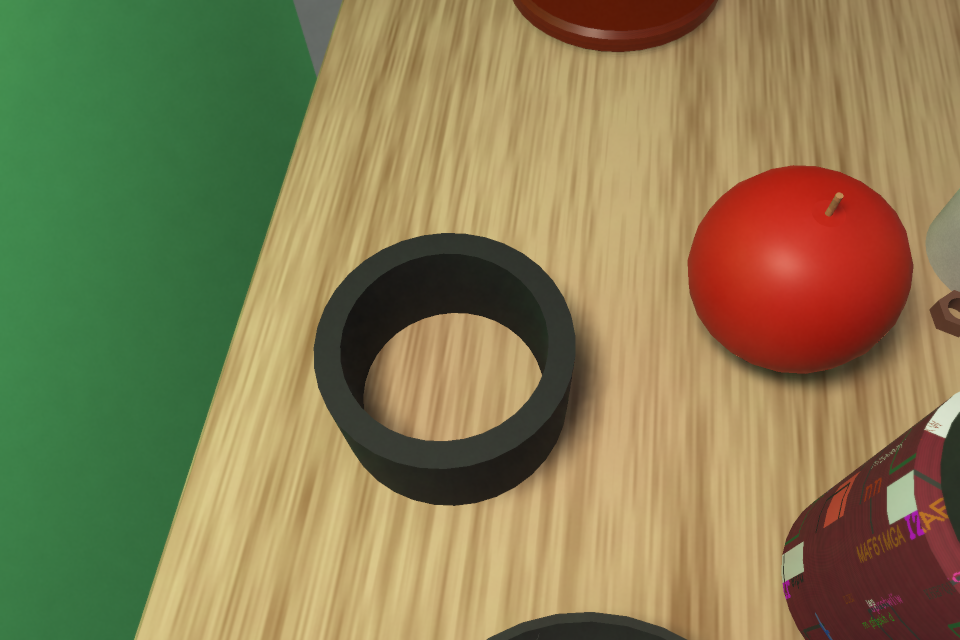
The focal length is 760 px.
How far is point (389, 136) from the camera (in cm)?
38.8
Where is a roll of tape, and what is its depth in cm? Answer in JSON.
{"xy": [416, 296], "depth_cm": 31.9}
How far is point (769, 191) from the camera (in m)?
0.277
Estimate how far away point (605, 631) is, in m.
0.249
